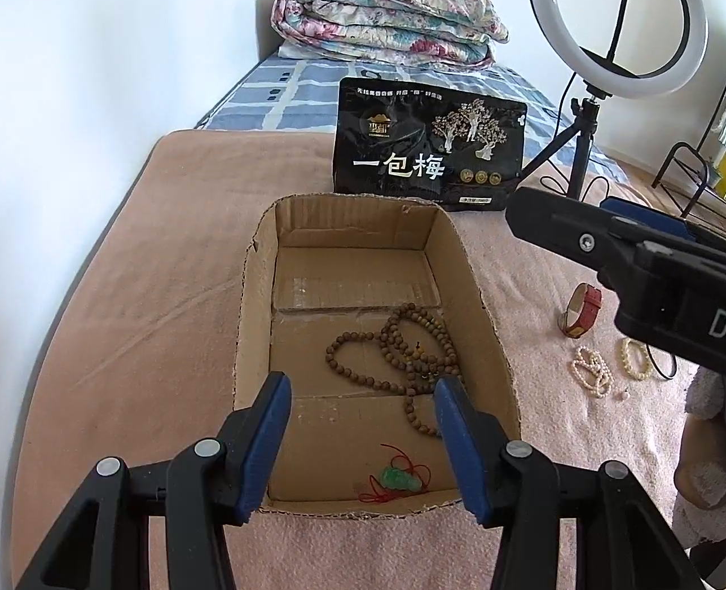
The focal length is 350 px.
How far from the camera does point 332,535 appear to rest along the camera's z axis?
0.653ft

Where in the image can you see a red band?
(581,309)

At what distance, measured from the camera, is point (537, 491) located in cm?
5.8

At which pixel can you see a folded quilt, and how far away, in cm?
(387, 18), 81.3 cm

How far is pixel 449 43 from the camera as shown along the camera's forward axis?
34.65 inches

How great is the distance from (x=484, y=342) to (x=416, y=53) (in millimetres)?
1045

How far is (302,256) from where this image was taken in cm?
34.3

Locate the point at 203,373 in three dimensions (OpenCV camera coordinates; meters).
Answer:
(-0.131, 0.064, 0.260)

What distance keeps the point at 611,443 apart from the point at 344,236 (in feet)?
1.124

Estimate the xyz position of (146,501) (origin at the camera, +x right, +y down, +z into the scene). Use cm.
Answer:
(-5.1, 4.9, 5.9)

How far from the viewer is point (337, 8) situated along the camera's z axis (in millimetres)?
769

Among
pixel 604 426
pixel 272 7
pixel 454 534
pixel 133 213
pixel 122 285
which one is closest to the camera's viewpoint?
pixel 454 534

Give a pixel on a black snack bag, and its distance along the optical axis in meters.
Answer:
(428, 152), 0.384 meters

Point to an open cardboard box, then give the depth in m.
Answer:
(257, 298), 0.266 m

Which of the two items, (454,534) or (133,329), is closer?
(454,534)

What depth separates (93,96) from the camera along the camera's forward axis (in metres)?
0.269

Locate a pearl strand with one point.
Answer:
(592, 371)

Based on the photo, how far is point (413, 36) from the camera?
34.01 inches

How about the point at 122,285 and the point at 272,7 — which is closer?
the point at 122,285

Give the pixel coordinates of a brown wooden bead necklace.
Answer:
(404, 352)

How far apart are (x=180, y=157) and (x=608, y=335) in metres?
0.621

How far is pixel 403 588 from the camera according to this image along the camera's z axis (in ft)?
0.580

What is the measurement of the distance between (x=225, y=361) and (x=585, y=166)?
0.477 metres
